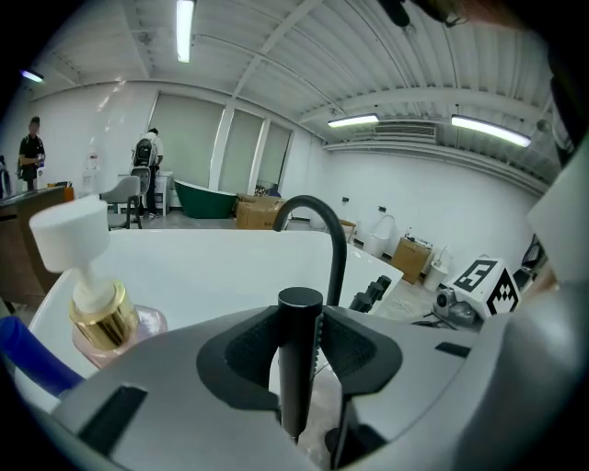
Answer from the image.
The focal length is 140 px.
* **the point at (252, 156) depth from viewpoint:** 3.20 m
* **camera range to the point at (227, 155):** 2.85 m
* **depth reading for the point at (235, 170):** 3.09 m
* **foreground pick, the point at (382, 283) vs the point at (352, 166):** the point at (382, 283)
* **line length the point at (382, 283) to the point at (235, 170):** 3.74 m
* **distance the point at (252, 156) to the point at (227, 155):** 0.63 m
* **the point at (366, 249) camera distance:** 2.87 m
